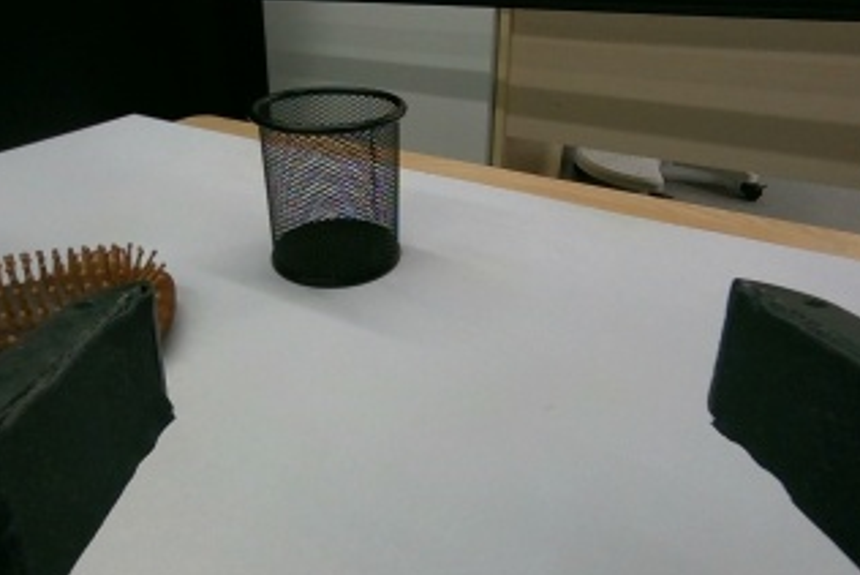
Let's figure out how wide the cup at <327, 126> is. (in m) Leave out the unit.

0.074

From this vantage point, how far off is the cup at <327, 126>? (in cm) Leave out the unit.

30.0

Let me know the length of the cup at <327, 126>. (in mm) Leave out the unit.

125

